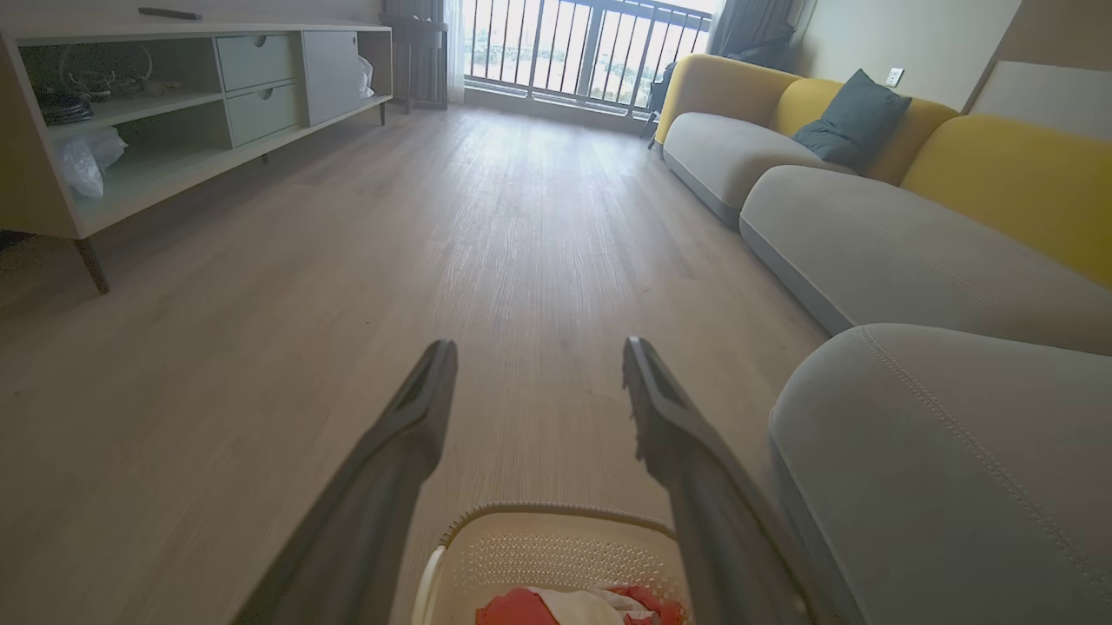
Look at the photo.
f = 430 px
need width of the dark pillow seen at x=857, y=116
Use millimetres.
Around 353 mm, I'd say.

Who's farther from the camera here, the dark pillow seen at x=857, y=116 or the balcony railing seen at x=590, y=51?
The balcony railing sits farther back.

